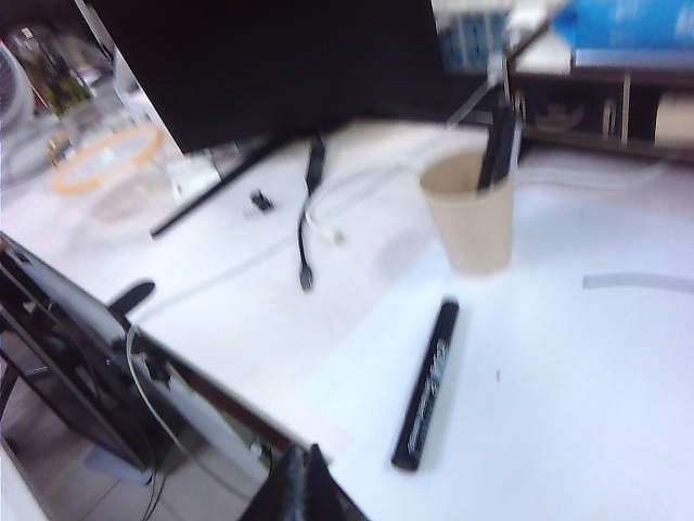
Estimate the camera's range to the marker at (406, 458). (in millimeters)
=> 307 millimeters
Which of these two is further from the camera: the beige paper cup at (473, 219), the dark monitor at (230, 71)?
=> The dark monitor
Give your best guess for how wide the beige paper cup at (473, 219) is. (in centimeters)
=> 6.0 centimeters
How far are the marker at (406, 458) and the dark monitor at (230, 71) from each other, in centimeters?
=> 48.7 centimeters
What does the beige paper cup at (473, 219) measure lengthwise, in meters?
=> 0.102 meters
